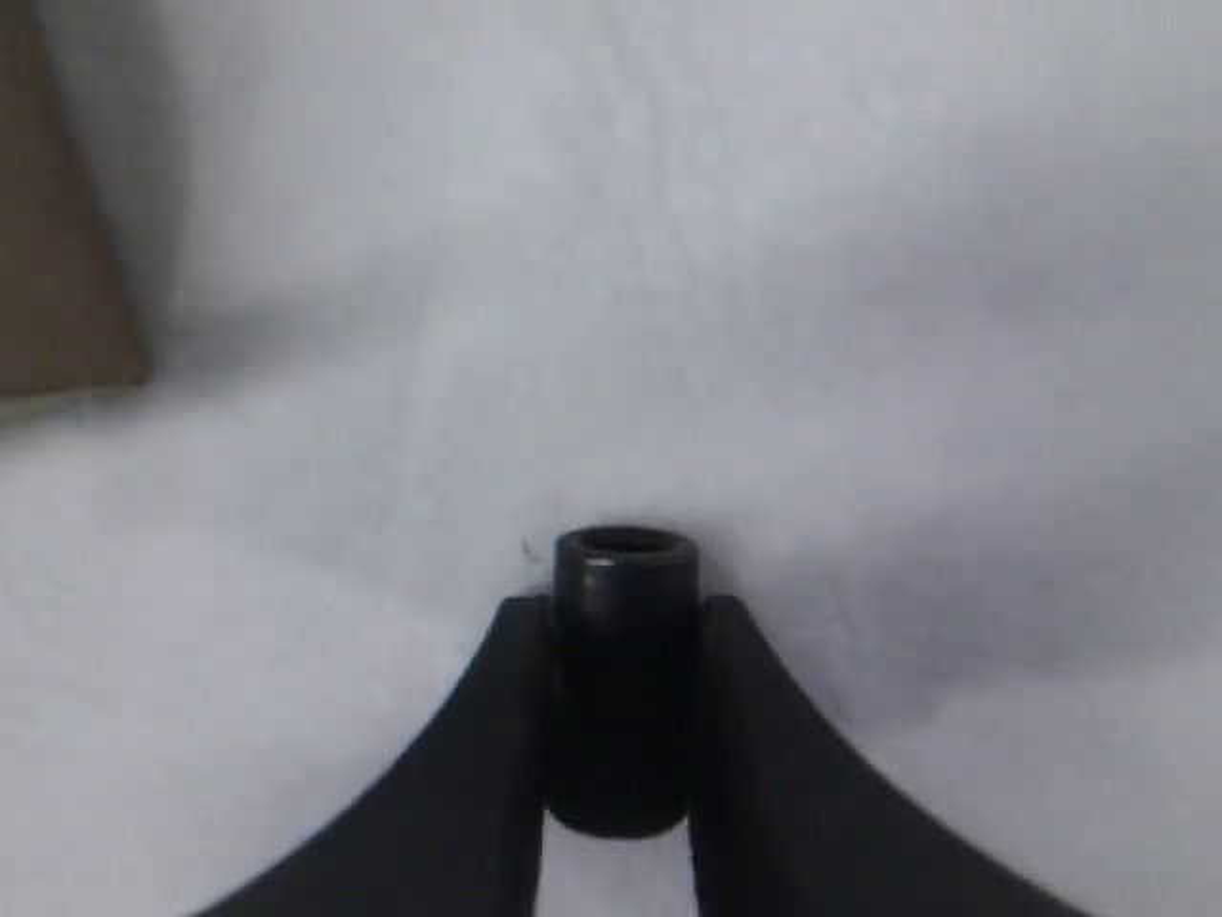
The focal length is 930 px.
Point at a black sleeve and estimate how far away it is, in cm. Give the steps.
Location: (625, 726)
Endpoints: (618, 838), (627, 526)
Size in the image = sqrt((627 - 618)**2 + (838 - 526)**2) = 312 px
True size ~ 3.6 cm
Distance from the camera = focal length * true size / size in the image = 930 * 3.6 / 312 = 10.7 cm
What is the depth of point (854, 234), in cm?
12.3
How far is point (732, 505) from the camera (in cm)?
12.6
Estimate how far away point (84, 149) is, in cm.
12.4
